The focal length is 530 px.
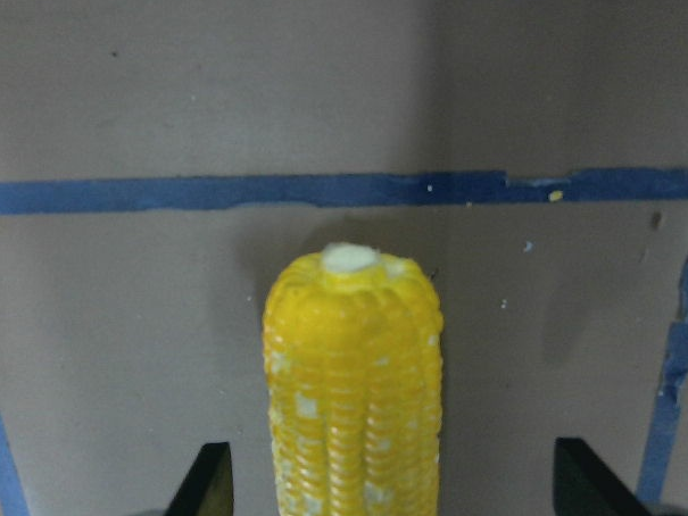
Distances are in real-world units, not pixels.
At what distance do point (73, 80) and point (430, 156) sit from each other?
0.102 metres

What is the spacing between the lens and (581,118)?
150 mm

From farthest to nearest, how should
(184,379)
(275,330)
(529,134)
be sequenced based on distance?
(184,379), (529,134), (275,330)

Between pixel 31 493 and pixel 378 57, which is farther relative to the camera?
pixel 31 493

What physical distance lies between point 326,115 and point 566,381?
0.393 feet

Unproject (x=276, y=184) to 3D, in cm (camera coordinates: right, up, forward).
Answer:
(-2.0, 2.2, 15.6)

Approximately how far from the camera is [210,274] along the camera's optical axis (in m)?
0.166

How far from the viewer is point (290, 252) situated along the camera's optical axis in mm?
164

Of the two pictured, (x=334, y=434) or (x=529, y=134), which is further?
(x=529, y=134)

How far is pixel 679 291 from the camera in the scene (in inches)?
6.64

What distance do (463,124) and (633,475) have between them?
0.481ft

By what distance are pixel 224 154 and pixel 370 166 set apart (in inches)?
1.67

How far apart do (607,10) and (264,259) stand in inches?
4.67

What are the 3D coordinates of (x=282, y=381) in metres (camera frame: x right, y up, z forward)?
(-0.015, -0.031, 0.130)

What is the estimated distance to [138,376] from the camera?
0.587 ft

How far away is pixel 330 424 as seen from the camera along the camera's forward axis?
13.0 cm

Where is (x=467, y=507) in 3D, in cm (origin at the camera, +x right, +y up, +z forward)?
(4.7, -9.5, 19.9)

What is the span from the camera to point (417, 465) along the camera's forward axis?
14.1 cm

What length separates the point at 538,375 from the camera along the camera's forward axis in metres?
0.179

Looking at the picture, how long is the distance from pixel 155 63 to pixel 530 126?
0.348 feet

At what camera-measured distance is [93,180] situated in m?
0.156

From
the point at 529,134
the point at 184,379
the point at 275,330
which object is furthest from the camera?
the point at 184,379
